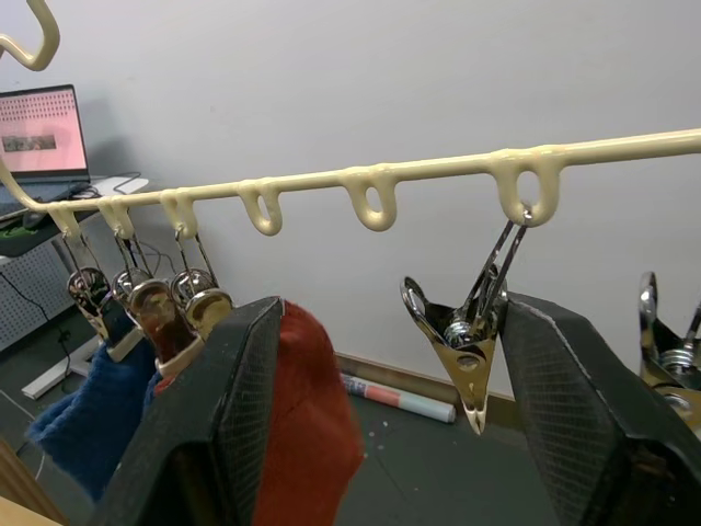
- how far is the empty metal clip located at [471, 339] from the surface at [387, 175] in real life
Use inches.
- 1.8 inches.
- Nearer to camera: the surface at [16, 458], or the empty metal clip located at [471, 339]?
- The empty metal clip located at [471, 339].
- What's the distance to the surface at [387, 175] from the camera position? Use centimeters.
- 11.1 centimeters.
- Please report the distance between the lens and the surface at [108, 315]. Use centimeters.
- 19.1 centimeters.
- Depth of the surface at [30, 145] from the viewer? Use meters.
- 1.094 meters.
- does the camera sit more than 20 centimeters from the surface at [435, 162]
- No.
